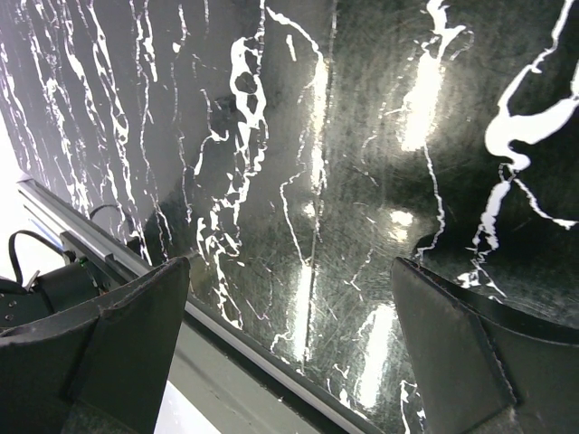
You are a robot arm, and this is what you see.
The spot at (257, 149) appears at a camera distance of 19cm.
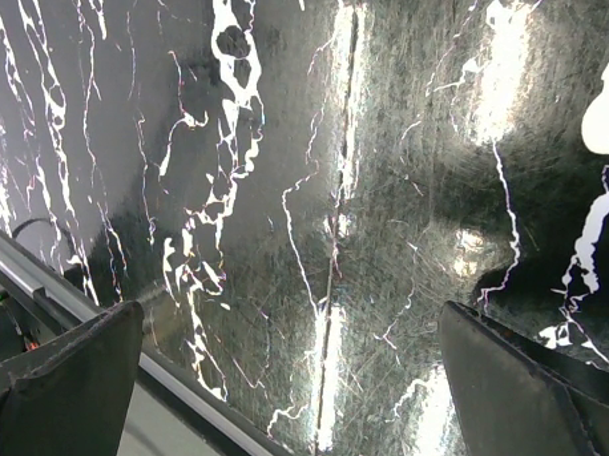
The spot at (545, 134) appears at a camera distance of 13cm.
